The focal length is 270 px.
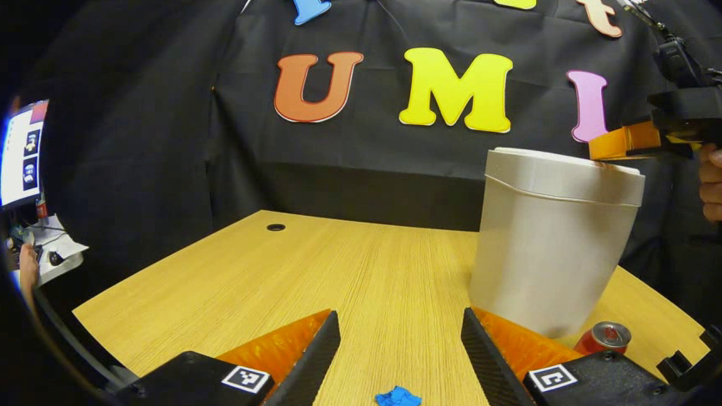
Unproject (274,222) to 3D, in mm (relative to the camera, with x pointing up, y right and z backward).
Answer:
(-60, -245, -725)

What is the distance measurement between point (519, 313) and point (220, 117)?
39.70 inches

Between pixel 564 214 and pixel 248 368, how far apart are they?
0.926ft

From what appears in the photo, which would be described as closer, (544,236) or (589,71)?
(544,236)

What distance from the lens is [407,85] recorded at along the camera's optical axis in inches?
27.10

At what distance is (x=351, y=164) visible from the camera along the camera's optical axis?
0.740 m

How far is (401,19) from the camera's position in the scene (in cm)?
66.0

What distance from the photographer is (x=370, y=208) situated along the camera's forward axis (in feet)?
2.460

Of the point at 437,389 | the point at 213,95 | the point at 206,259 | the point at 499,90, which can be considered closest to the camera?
the point at 437,389

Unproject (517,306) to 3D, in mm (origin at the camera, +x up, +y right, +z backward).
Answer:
(-139, 177, -250)

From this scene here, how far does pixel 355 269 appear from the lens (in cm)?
48.7

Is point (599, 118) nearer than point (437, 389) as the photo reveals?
No

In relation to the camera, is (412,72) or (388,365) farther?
(412,72)

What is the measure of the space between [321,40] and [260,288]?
82.1 centimetres

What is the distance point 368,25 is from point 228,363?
0.944m

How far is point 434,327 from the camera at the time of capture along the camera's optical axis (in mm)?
319

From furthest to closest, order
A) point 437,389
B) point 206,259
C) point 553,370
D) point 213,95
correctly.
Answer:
point 213,95 → point 206,259 → point 437,389 → point 553,370

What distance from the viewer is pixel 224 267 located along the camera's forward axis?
17.97 inches

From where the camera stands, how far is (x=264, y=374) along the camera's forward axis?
7.2cm

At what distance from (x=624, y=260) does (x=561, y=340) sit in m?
0.652

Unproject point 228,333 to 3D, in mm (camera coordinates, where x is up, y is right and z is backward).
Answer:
(-190, -184, -283)

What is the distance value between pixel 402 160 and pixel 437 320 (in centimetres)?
49.6

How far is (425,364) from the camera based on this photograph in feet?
0.817
